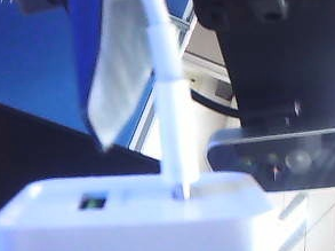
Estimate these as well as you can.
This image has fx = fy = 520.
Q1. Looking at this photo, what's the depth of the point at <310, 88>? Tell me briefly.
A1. 19.5 cm.

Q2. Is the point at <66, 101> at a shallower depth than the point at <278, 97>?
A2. no

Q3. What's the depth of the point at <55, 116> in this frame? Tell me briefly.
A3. Depth: 61.5 cm.

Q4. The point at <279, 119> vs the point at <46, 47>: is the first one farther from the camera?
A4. no

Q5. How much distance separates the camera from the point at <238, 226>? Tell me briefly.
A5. Around 7.9 cm.

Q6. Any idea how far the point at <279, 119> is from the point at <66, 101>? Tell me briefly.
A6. It comes to 45.8 cm.

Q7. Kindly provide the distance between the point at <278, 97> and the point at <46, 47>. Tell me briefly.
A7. They're about 51.4 cm apart.

